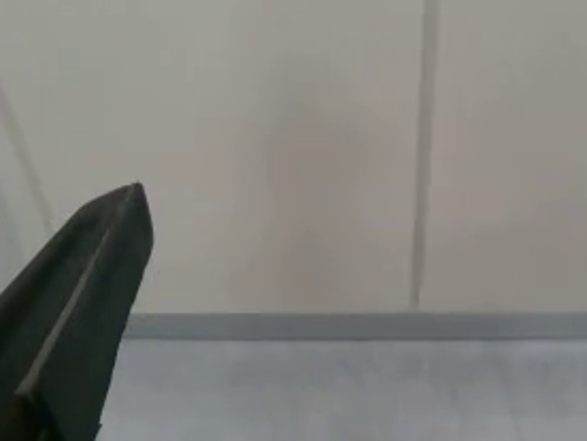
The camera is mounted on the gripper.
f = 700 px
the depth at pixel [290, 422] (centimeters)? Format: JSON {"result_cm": 83.5}
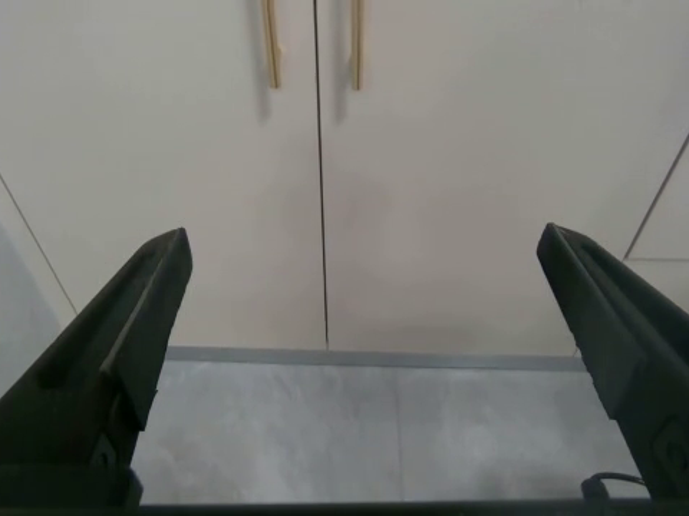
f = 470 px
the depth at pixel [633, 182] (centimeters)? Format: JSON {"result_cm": 54.0}
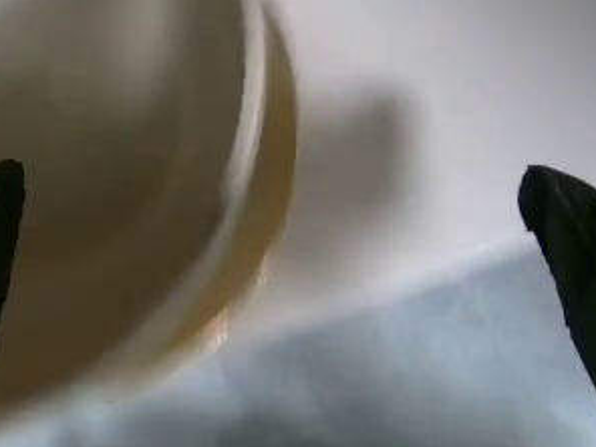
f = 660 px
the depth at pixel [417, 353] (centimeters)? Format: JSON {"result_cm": 57.7}
